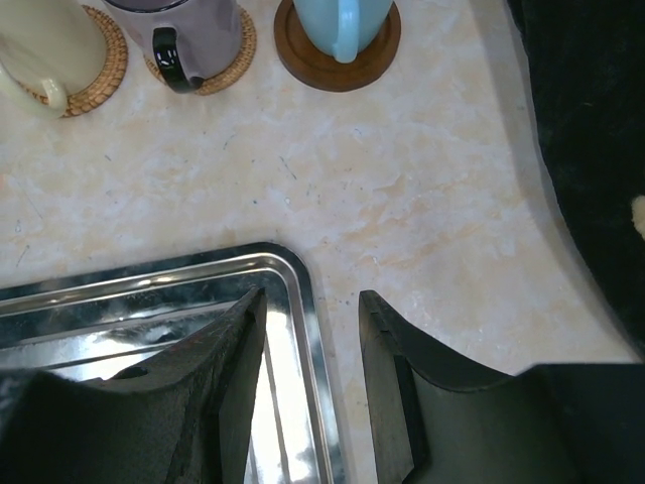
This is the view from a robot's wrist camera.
the cream cup near (x=40, y=45) → the spot at pixel (x=517, y=58) length	37 cm
the spot at pixel (x=154, y=201) ↔ the blue cup near (x=342, y=20) distance	20 cm
distance camera to the blue cup near (x=342, y=20)	23 cm
Distance (the wooden coaster near (x=337, y=73), the shiny ridged metal tray near (x=297, y=303))	19 cm
real distance the spot at pixel (x=212, y=354) to the marbled worktop near (x=423, y=193)	26 cm
measured distance the spot at pixel (x=62, y=179) to the spot at pixel (x=168, y=22)	16 cm
